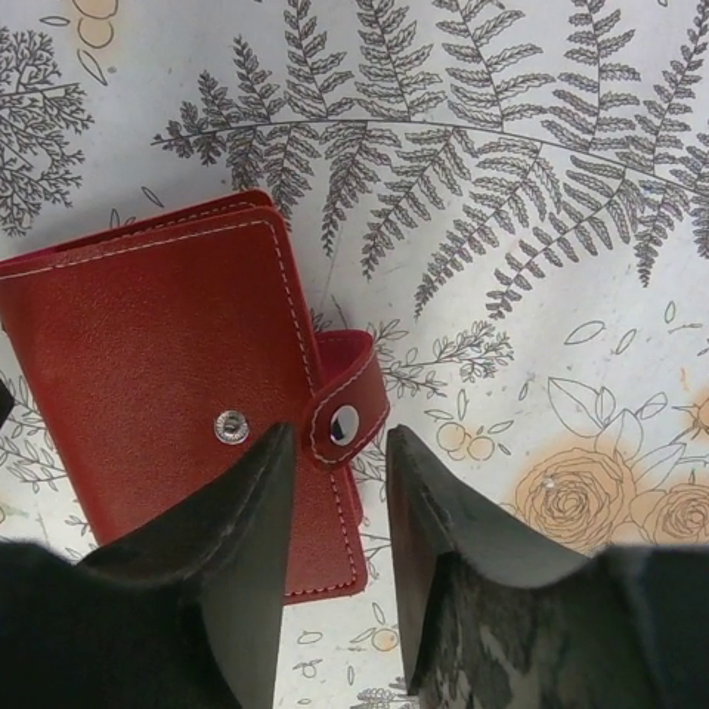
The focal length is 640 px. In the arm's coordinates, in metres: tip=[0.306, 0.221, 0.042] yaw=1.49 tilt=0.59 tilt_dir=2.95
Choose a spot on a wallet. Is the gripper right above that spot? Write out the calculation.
Wallet: at (173, 355)
Where the gripper would land: (338, 435)
Error right in the picture ≈ -0.040 m
Error up in the picture ≈ 0.018 m
Picture right, in the arm's axes = (cos(yaw), sin(yaw)) = (cos(1.49), sin(1.49)) = (0.081, 0.997)
Picture up, in the arm's axes = (-sin(yaw), cos(yaw)) = (-0.997, 0.081)
Move = error right * picture right + error up * picture up = -0.040 * (0.081, 0.997) + 0.018 * (-0.997, 0.081) = (-0.021, -0.038) m
Target = tip + move = (0.306, 0.221) + (-0.021, -0.038) = (0.285, 0.183) m
Distance to move = sqrt((-0.021)^2 + (-0.038)^2) = 0.043 m
Lined up (within 0.02 m)? 0.043 >= 0.02, so no
